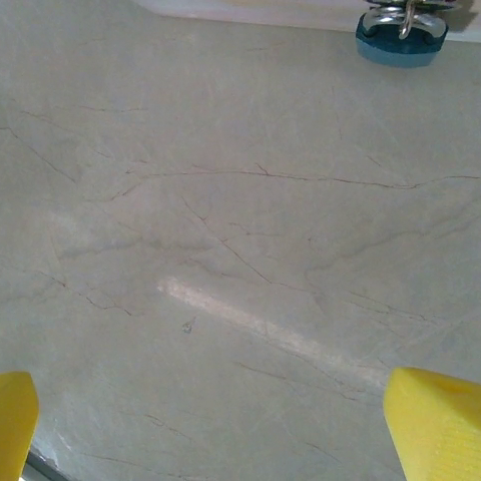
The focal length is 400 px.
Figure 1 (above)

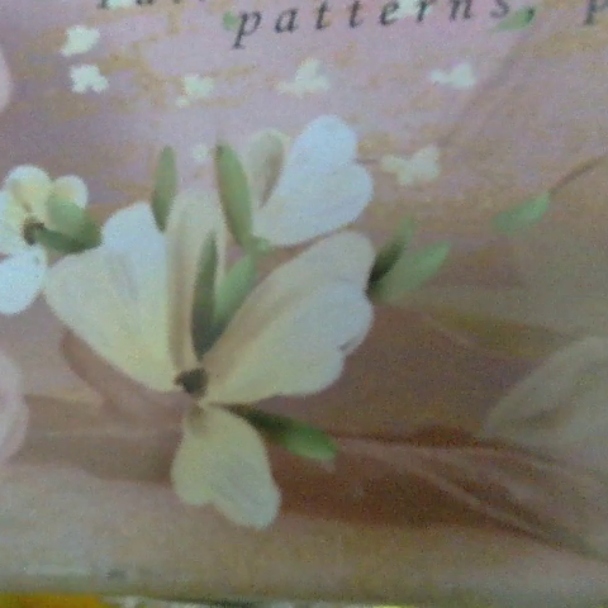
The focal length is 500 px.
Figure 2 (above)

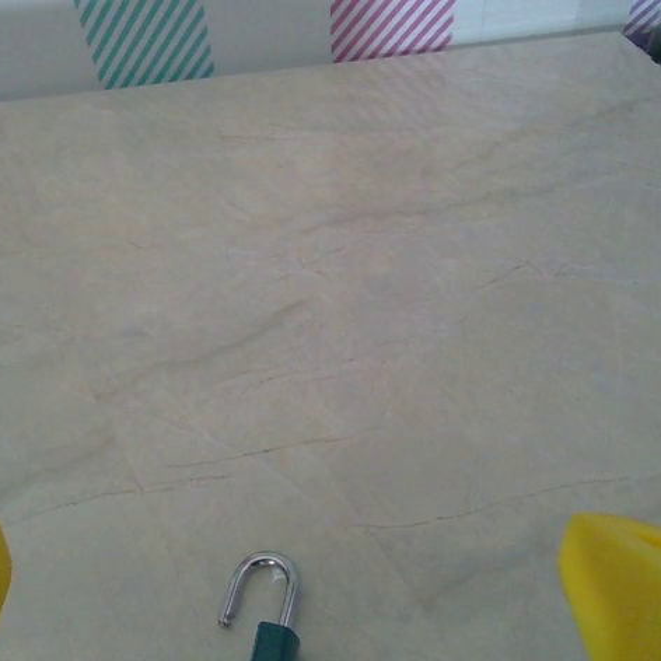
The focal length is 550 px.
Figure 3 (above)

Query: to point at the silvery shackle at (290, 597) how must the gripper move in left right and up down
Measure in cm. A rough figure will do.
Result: 0 right, then 6 down
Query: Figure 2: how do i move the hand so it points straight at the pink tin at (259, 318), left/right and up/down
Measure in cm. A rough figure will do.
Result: 0 left, then 5 up
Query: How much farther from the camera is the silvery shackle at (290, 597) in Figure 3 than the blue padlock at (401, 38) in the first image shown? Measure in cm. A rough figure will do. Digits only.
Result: 6
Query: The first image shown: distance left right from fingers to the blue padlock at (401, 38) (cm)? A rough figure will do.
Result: 5 right
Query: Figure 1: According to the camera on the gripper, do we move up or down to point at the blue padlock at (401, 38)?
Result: up
